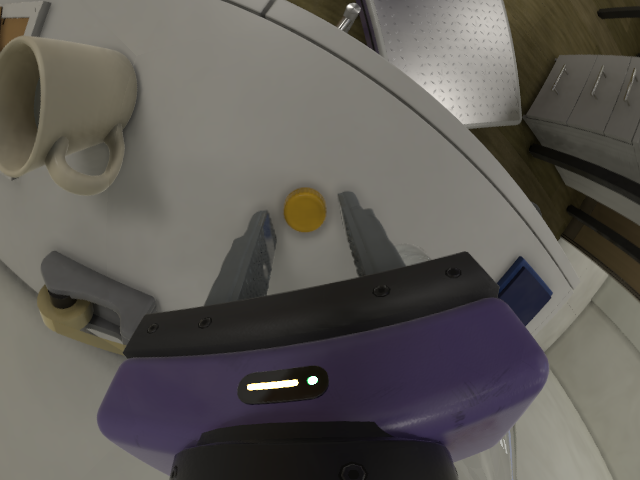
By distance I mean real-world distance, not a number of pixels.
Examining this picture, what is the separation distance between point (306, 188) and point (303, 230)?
0.100ft

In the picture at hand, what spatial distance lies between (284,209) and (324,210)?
0.028 meters

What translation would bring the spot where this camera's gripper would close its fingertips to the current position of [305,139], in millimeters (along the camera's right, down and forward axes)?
(0, -54, -7)

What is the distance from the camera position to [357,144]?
0.595ft

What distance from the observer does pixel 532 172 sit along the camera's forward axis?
39.55 inches

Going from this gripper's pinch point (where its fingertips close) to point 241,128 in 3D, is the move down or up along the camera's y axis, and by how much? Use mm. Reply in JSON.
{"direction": "up", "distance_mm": 61}

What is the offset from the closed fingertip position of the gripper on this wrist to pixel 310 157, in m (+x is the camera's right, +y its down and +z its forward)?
(0.003, -0.042, 0.000)

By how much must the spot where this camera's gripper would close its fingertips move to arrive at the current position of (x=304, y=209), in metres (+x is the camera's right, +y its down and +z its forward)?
(-0.001, -0.006, 0.004)

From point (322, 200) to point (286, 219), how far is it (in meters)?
0.029

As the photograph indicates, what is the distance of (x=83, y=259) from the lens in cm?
21.1

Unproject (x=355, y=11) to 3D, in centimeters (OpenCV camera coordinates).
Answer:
(3.0, -19.0, 16.9)

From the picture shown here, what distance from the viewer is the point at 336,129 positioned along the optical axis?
176 millimetres

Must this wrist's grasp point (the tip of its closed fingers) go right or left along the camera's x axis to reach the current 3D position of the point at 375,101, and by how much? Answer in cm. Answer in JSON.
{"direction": "right", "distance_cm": 4.8}

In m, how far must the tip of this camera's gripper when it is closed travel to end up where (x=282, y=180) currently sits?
0.033

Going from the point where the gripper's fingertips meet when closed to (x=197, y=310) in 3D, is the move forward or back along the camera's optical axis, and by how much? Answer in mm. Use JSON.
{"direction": "back", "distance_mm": 107}

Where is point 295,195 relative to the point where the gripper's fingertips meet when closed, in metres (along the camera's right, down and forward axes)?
(-0.007, -0.015, -0.001)

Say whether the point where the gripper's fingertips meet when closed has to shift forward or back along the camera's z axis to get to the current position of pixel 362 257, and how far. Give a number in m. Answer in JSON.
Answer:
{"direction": "back", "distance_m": 0.080}

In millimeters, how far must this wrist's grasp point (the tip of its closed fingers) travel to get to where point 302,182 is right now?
27

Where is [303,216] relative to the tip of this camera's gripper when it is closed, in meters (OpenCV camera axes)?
(-0.002, -0.001, 0.006)

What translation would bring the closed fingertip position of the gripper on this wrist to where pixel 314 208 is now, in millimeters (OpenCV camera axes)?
(6, -6, 4)
